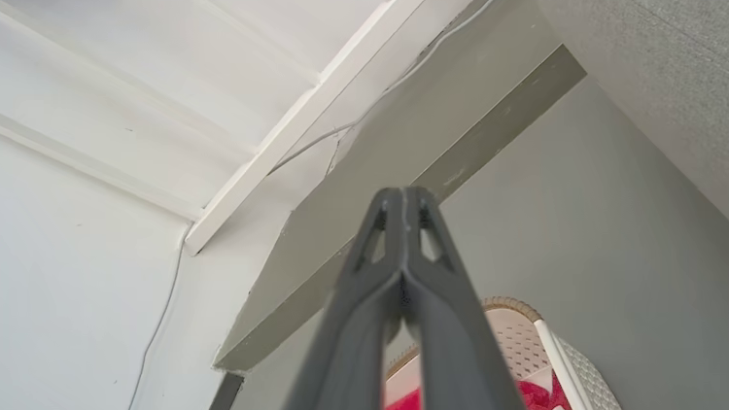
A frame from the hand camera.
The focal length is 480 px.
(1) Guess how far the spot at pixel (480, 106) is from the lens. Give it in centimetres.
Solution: 72.6 centimetres.
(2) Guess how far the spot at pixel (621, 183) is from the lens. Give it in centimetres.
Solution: 56.2 centimetres.
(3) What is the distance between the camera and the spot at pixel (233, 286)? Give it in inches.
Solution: 41.9 inches.
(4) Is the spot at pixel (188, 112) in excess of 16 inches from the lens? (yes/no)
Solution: Yes.
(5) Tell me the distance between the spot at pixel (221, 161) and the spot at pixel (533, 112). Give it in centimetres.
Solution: 65.3 centimetres.
